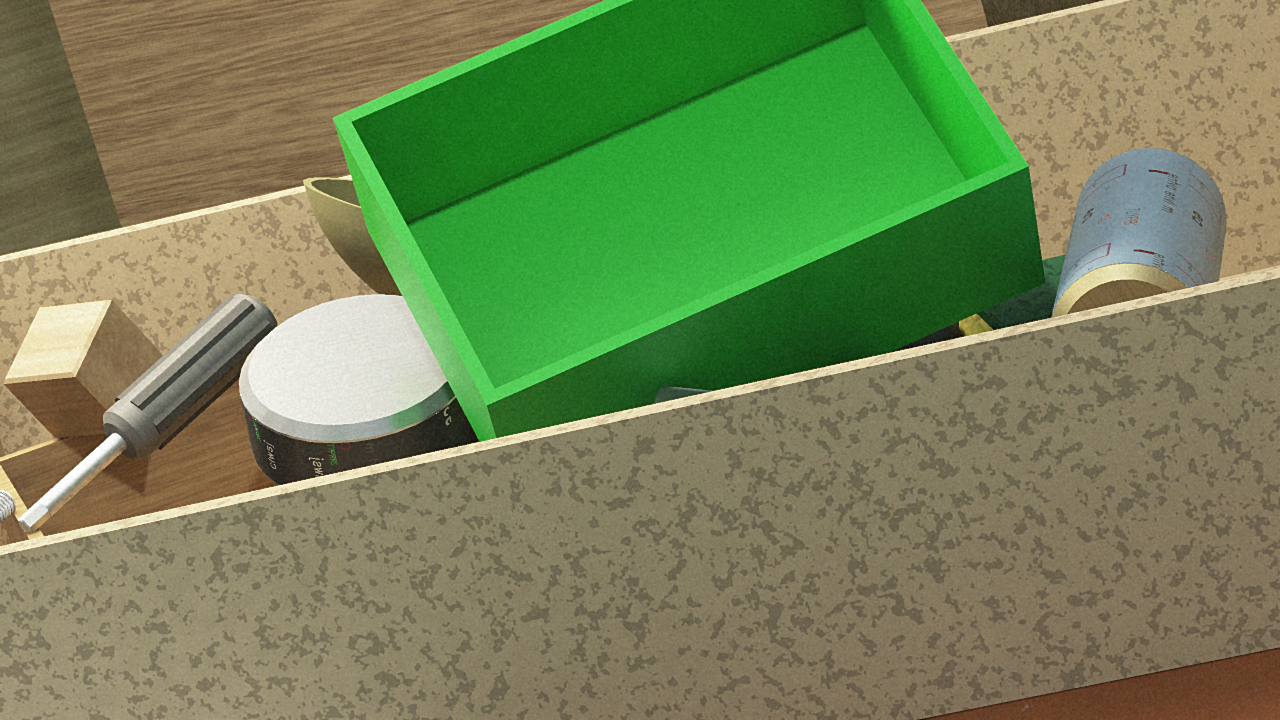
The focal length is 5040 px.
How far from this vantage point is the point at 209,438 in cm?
196.3

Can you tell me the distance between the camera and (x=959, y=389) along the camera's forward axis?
158.6 cm

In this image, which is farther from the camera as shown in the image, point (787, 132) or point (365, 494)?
point (787, 132)

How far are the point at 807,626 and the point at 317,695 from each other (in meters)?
0.165

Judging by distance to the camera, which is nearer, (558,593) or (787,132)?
(558,593)

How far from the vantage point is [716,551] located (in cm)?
161.7

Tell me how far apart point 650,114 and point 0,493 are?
0.286 metres

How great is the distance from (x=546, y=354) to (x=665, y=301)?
0.149 ft

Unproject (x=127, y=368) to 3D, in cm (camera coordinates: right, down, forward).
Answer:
(-19.6, 0.3, 193.2)

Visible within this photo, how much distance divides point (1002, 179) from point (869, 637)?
6.60 inches

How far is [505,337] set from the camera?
1.747 meters

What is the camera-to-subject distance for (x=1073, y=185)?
6.451 ft

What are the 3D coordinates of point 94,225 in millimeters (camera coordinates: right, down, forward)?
(-537, -132, 4959)

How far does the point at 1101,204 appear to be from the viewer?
1724 mm

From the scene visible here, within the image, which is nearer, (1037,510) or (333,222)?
(1037,510)

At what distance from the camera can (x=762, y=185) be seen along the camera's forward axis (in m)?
1.771

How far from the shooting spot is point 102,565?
1.652 meters
